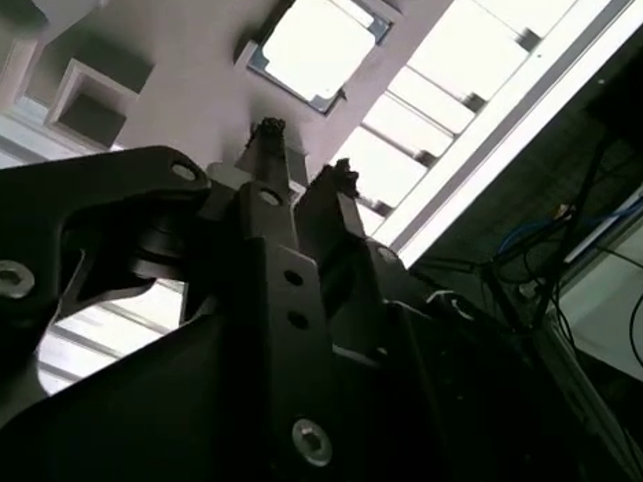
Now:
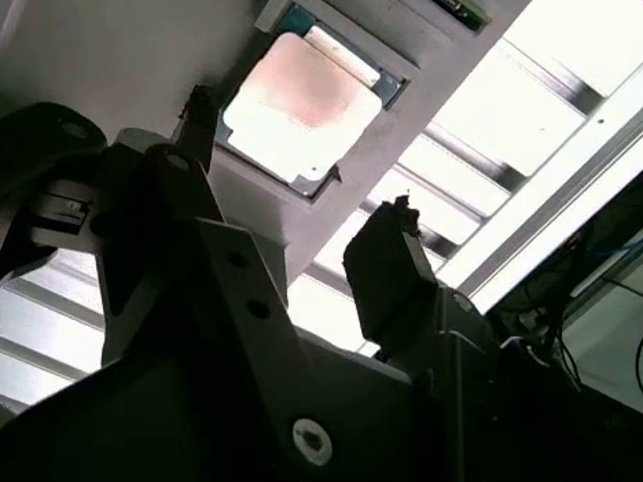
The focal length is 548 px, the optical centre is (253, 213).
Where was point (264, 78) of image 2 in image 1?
[291, 21]
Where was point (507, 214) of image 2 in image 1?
[472, 132]
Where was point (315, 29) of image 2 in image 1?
out of view
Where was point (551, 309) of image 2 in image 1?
[549, 279]
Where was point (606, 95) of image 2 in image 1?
[542, 36]
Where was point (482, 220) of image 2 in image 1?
[454, 136]
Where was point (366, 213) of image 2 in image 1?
[365, 131]
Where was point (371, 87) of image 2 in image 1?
[367, 27]
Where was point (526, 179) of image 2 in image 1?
[486, 102]
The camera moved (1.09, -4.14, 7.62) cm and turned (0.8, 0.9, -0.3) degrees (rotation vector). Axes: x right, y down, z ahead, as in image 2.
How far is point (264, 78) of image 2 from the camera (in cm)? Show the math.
In image 1: (291, 21)
Lens distortion: small
Corrected for the turn = (291, 21) rotated by (-0.8, -0.9, 0.3) degrees = (283, 30)
Shift in y = 30 − 78 = -48 px
Pixels from centre = 30 − 213 = -183 px
Depth = (focal length × move down − pixels from centre × move ahead) ÷ shift = (548 × (-4.14) − (-183) × 7.62) ÷ (-48) = (-2268.72 − (-1394.46)) ÷ (-48) = -874.26 ÷ (-48) = 18.2 cm
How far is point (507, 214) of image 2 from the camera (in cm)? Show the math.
In image 1: (472, 132)
Lens distortion: small
Corrected for the turn = (472, 132) rotated by (-0.8, -0.9, 0.3) degrees = (462, 141)
Shift in y = 141 − 214 = -73 px
Pixels from centre = 141 − 213 = -72 px
Depth = (focal length × move down − pixels from centre × move ahead) ÷ shift = (548 × (-4.14) − (-72) × 7.62) ÷ (-73) = (-2268.72 − (-548.64)) ÷ (-73) = -1720.08 ÷ (-73) = 23.6 cm
